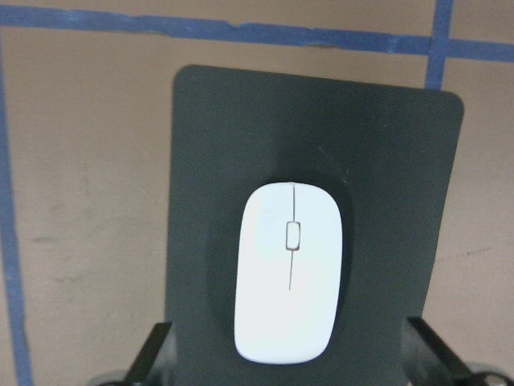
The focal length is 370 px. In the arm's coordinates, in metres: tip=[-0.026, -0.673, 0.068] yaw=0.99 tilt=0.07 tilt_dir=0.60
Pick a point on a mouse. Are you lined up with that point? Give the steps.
Mouse: at (290, 257)
Going straight down, the gripper lands at: (275, 287)
Offset right in the picture ≈ 0.009 m
Offset up in the picture ≈ 0.017 m
Picture right, in the arm's axes = (cos(yaw), sin(yaw)) = (cos(0.99), sin(0.99)) = (0.549, 0.836)
Picture up, in the arm's axes = (-sin(yaw), cos(yaw)) = (-0.836, 0.549)
Move = offset right * picture right + offset up * picture up = 0.009 * (0.549, 0.836) + 0.017 * (-0.836, 0.549) = (-0.009, 0.017) m
Goal = tip + move = (-0.026, -0.673) + (-0.009, 0.017) = (-0.035, -0.656) m
Length of the move = sqrt((-0.009)^2 + 0.017^2) = 0.019 m
Lined up (within 0.02 m)? 0.019 < 0.02, so yes
